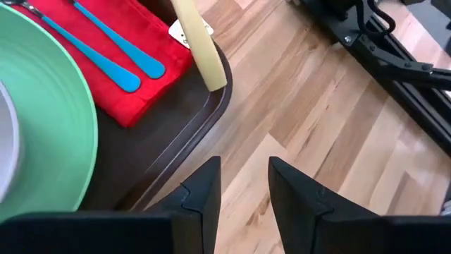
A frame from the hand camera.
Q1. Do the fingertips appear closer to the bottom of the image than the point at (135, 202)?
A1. no

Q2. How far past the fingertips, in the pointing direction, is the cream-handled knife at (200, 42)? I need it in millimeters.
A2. 85 millimeters

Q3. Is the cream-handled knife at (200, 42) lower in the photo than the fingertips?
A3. no

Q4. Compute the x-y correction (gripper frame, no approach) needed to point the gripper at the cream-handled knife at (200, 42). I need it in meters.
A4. 0.030 meters to the left; 0.058 meters up

